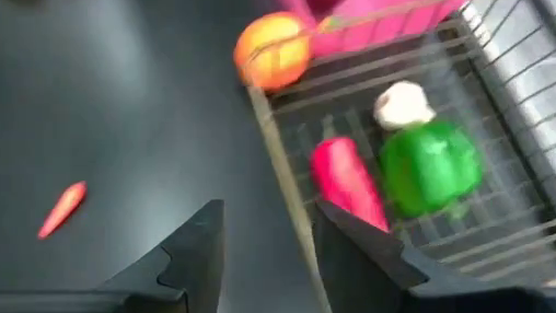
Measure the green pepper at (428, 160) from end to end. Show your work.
True span ≈ 7.4 cm
Opposite edges: (418, 124), (442, 208)
Span in pixels = sqrt((442 - 418)^2 + (208 - 124)^2) = 87 px
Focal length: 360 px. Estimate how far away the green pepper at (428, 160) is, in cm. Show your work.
Depth = focal length * true span / span in pixels = 360 * 7.4 / 87 = 30.6 cm
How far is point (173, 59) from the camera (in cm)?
40.3
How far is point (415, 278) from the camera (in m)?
0.062
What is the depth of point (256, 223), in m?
0.351
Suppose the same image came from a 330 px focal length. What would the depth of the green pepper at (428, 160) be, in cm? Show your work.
Depth = focal length * true span / span in pixels = 330 * 7.4 / 87 = 28.1 cm
